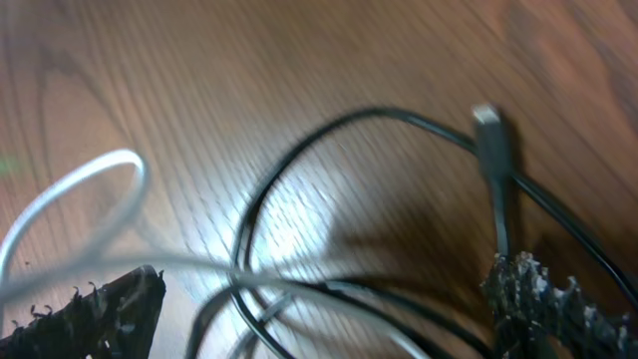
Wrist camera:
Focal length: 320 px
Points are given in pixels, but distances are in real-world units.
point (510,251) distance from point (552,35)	3.3 inches
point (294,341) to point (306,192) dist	2.8 inches
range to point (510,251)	4.8 inches
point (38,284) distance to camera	8.5 inches
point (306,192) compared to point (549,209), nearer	Point (549,209)
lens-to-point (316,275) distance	5.9 inches
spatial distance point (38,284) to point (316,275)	7.9 inches
